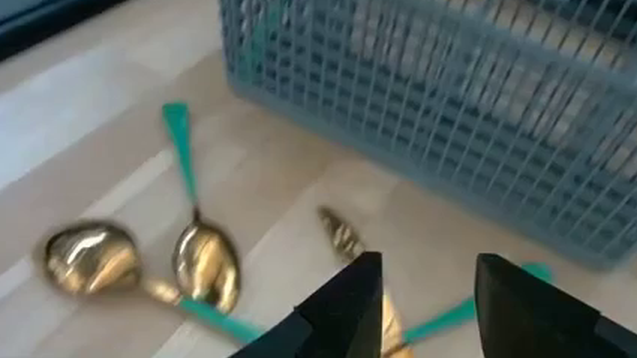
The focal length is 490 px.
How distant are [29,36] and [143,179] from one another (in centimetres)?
16.1

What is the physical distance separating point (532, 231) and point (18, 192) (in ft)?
1.057

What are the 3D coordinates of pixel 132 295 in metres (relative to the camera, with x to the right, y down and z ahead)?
(-0.099, 0.063, 0.270)

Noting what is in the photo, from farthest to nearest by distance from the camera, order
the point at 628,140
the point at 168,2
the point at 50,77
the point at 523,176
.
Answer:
the point at 168,2 → the point at 50,77 → the point at 523,176 → the point at 628,140

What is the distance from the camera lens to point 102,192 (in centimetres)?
31.3

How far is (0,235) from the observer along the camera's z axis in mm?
288

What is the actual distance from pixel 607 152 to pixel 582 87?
0.134ft

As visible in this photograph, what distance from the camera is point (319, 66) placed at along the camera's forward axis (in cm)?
32.1

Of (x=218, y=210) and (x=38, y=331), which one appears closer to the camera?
(x=38, y=331)

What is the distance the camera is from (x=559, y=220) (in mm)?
292

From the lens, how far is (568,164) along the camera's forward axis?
0.264 m

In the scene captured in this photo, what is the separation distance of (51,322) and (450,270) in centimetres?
22.1

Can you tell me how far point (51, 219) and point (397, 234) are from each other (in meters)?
0.207

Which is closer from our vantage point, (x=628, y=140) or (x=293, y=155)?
(x=628, y=140)

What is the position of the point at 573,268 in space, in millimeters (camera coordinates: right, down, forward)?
(170, 60, 305)

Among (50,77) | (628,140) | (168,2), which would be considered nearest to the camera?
(628,140)

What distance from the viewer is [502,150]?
0.291 meters

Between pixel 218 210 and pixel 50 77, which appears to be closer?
pixel 218 210

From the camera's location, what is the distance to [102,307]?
10.42 inches

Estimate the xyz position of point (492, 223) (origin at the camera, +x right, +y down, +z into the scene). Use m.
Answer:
(0.120, 0.031, 0.324)

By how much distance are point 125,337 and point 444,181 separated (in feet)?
0.699

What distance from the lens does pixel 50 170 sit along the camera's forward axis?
0.321m

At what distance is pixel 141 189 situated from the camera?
318 mm
